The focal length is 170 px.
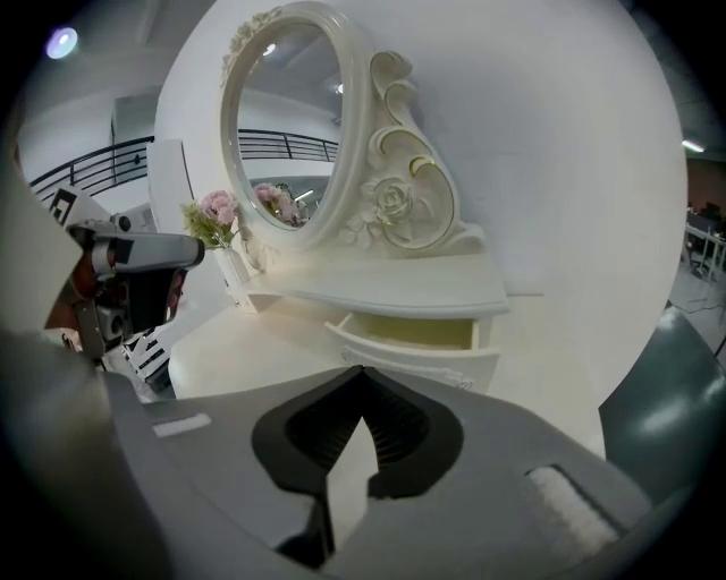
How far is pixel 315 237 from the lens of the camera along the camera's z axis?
340 millimetres

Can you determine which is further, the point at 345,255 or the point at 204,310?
the point at 204,310

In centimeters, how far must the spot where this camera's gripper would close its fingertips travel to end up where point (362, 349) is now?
5.6

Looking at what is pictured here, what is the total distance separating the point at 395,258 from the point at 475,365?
0.211 m

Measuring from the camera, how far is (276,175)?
3.351 meters

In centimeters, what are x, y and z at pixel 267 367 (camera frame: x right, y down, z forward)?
(-16.4, 14.2, 25.5)

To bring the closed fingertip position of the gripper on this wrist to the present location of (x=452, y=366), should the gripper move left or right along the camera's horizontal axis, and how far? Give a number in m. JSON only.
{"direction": "right", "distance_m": 0.074}

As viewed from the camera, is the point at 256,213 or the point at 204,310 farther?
the point at 204,310

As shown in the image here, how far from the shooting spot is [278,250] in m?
0.454

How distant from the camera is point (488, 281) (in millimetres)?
157

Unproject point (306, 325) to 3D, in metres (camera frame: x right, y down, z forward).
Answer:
(-0.119, 0.086, 0.348)

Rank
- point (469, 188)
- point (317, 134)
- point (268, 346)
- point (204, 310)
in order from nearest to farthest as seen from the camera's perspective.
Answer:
point (469, 188)
point (268, 346)
point (204, 310)
point (317, 134)

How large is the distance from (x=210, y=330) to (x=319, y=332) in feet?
1.519

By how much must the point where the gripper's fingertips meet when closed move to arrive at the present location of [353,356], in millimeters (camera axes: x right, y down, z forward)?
(-3, 23, 67)

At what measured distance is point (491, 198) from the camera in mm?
206

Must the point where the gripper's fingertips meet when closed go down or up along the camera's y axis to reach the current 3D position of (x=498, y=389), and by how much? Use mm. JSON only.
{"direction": "down", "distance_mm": 62}

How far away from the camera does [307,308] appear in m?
0.415

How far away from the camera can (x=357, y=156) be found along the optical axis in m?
0.222

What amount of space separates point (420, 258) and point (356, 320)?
141mm

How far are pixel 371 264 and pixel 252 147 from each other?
449.6 cm

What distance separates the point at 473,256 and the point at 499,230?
0.072 m

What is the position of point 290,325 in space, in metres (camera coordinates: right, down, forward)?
(-0.162, 0.092, 0.363)

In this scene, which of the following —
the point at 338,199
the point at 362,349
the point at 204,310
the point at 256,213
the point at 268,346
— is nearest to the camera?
the point at 362,349

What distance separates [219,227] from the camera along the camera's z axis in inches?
16.32

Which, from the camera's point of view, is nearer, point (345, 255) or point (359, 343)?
point (359, 343)

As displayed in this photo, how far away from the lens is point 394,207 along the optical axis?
0.228 meters

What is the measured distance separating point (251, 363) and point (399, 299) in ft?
0.975
